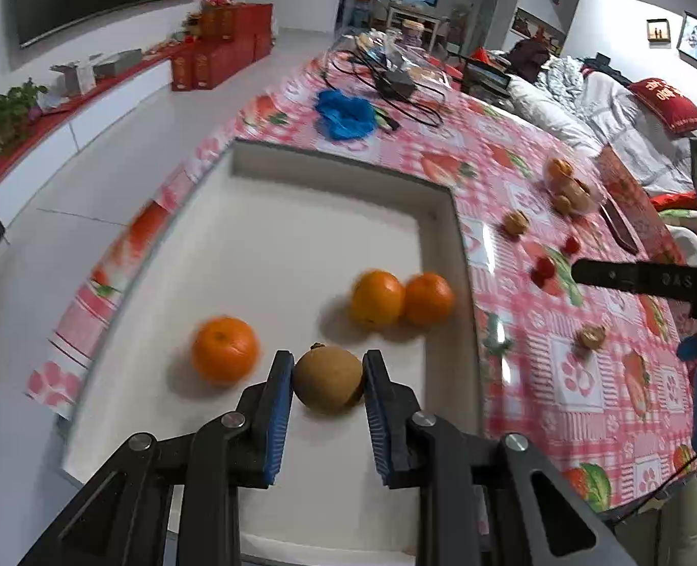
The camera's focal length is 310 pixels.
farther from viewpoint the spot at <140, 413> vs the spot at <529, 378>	the spot at <529, 378>
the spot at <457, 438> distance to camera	0.066 m
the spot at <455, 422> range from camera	0.168 m
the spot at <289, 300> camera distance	0.203 m
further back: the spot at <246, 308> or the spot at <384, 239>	the spot at <384, 239>
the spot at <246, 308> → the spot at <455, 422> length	0.149 m
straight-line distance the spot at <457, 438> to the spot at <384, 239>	0.205 m
